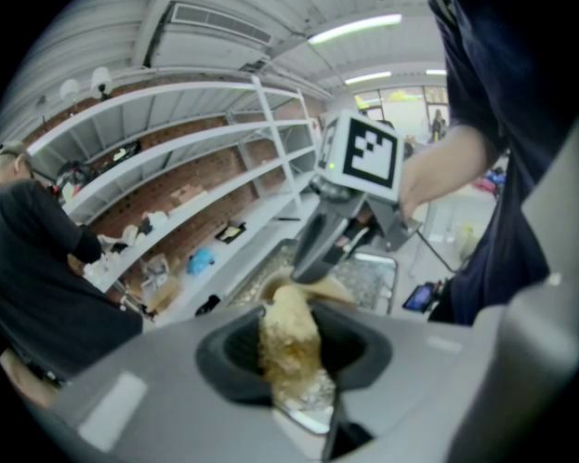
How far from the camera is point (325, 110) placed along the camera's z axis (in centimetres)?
374.8

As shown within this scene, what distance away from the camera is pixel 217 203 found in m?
1.463

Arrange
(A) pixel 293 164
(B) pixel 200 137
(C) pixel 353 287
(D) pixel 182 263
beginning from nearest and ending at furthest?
(C) pixel 353 287, (B) pixel 200 137, (D) pixel 182 263, (A) pixel 293 164

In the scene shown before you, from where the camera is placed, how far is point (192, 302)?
1.144 metres

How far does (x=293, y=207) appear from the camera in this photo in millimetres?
2144

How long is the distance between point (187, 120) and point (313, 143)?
1.686 metres

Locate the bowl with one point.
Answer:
[334, 292]

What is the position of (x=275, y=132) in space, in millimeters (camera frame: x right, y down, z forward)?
(-143, -1007, 1243)

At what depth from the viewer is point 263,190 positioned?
6.188ft

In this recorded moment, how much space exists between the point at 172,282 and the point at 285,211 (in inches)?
66.74

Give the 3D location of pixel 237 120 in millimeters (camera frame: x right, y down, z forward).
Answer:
(-682, -1453, 1481)

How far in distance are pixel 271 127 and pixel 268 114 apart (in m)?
0.135

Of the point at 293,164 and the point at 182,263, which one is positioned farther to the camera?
the point at 293,164

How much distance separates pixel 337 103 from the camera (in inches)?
136.66

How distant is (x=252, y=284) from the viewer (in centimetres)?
61.1

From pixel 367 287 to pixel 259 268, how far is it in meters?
0.481

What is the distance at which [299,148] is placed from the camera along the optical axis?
2.062m

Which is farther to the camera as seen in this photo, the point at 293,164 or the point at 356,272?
the point at 293,164
